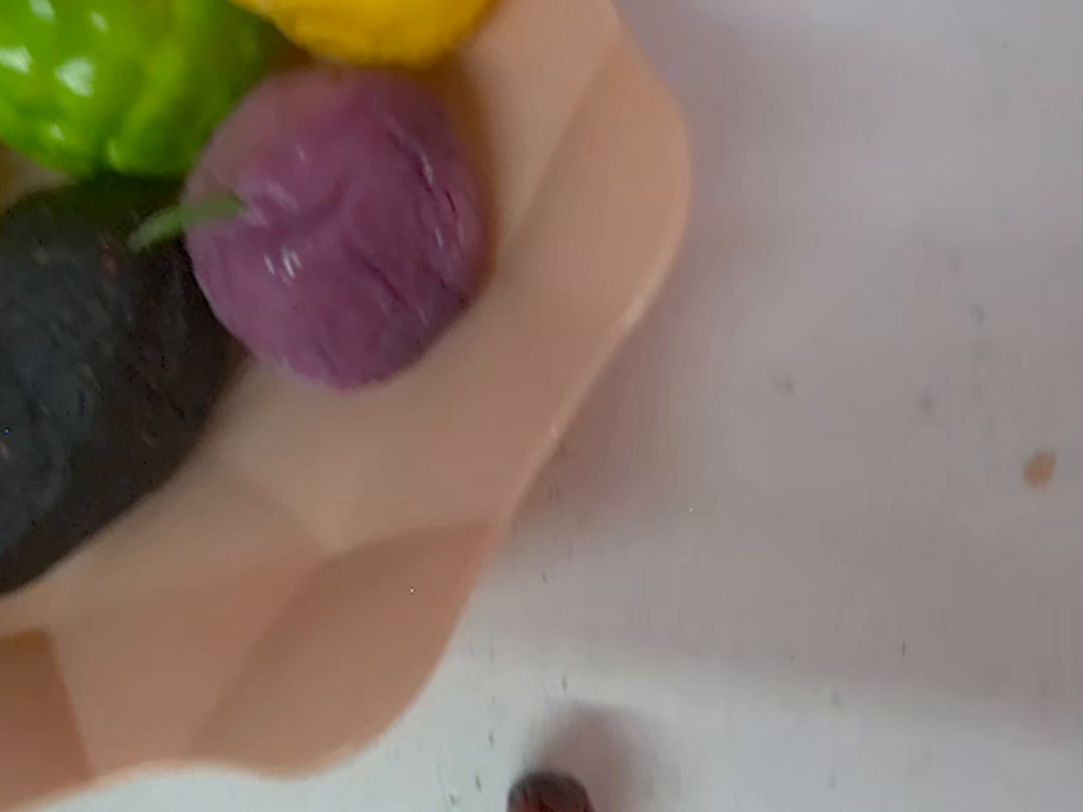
For someone facing the lens head-on, which arm, right or left, would have to reach across their body to touch the purple ball?
left

Would the purple ball mostly fit inside a crop of the image's right half?
no

Suppose a fan blew on the peach-pink fruit bowl at 216,671 from the side that faces away from the centre of the picture. Which way would it get pushed, right or left?
right

